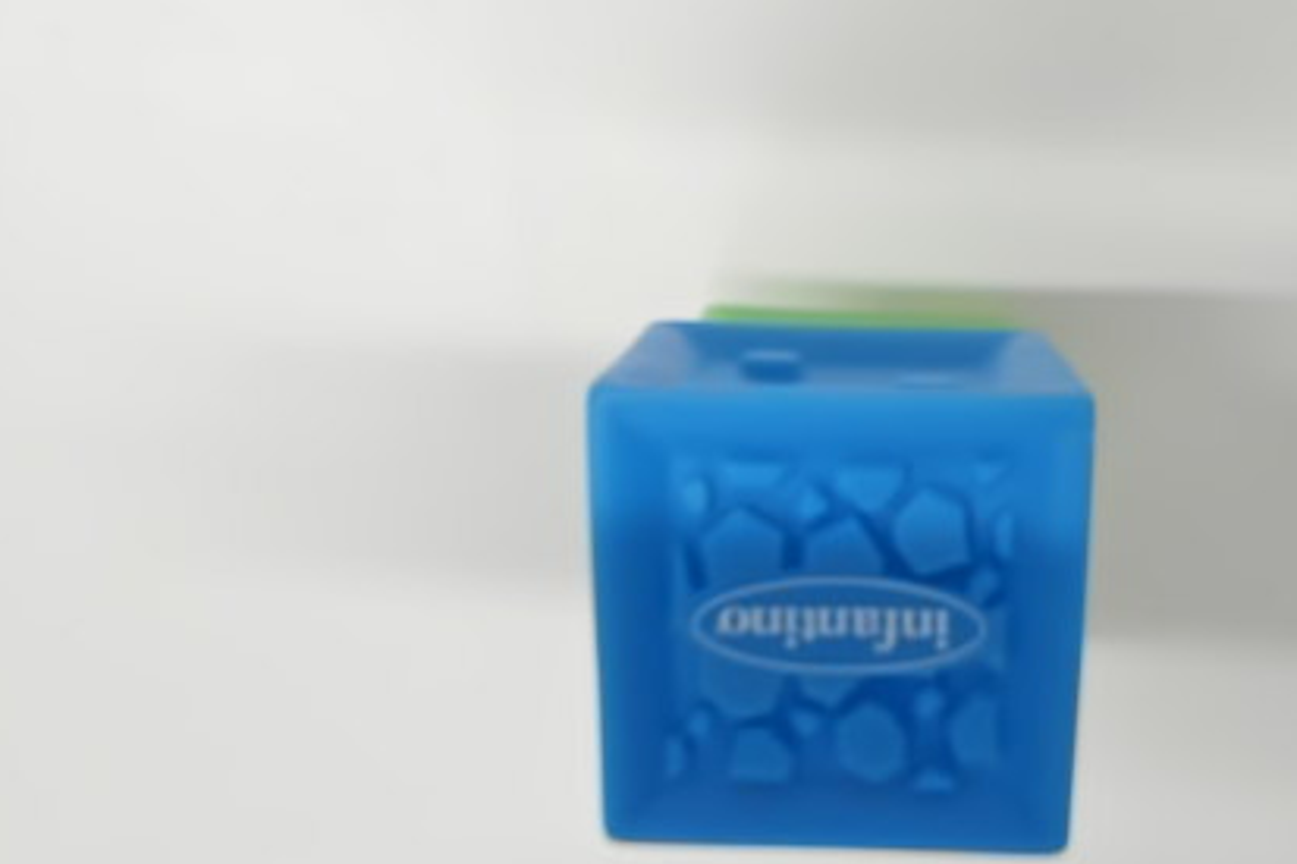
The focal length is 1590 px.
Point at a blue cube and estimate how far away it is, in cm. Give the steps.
Position in the image: (843, 513)
Opposite edges: (596, 579), (1085, 593)
Size in pixels = √((1085 − 596)² + (593 − 579)²) = 489 px
Actual size ≈ 5.3 cm
Depth = focal length × actual size ÷ size in pixels = 1590 × 5.3 ÷ 489 = 17.2 cm
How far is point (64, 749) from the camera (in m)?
0.292
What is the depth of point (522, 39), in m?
0.255
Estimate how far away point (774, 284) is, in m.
0.266
